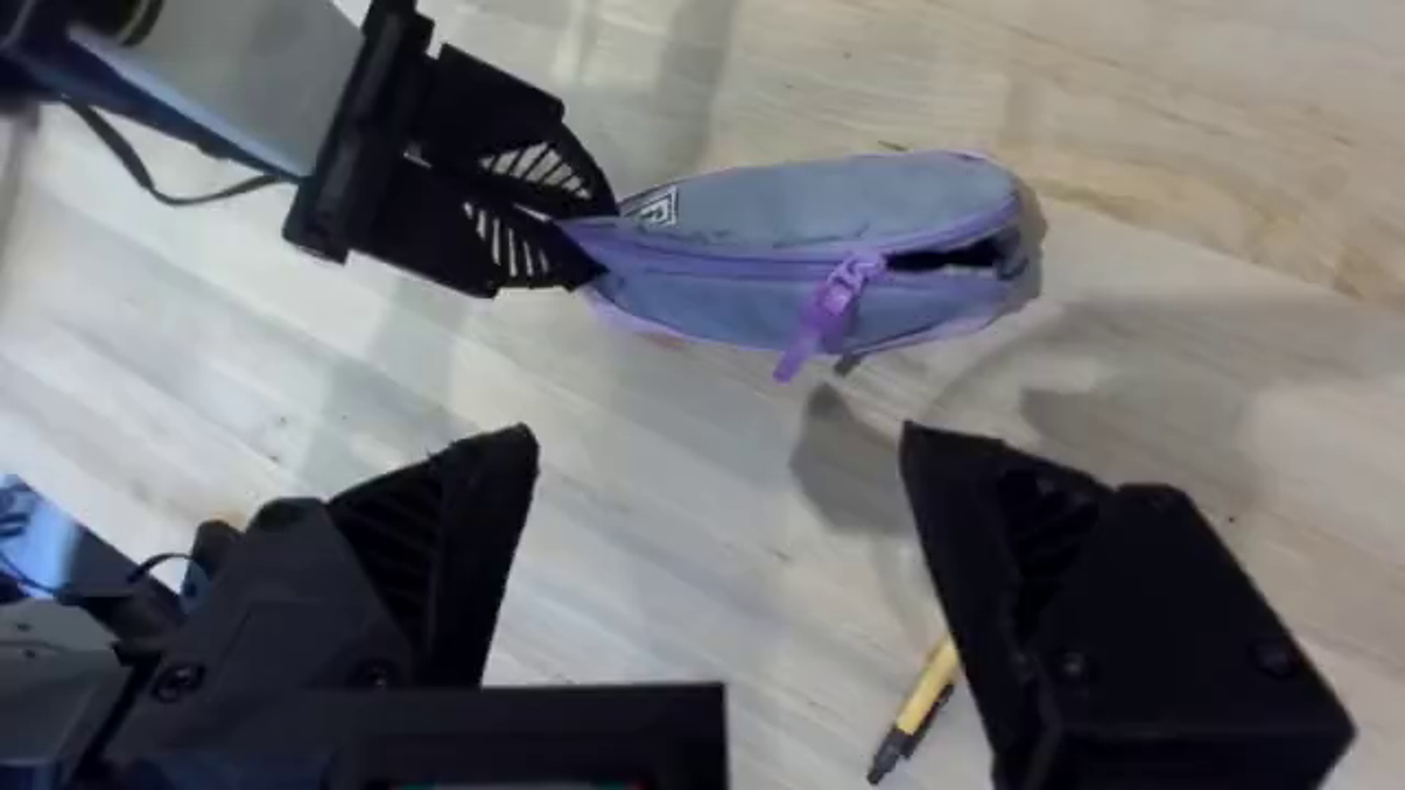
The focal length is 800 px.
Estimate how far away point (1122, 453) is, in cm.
35.8
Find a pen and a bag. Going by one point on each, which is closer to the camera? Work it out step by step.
Pen: at (934, 690), depth ≈ 38.4 cm
Bag: at (846, 255), depth ≈ 30.3 cm
Comparison: 30.3 < 38.4
Answer: bag
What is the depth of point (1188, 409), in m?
0.348
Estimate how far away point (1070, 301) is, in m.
0.363
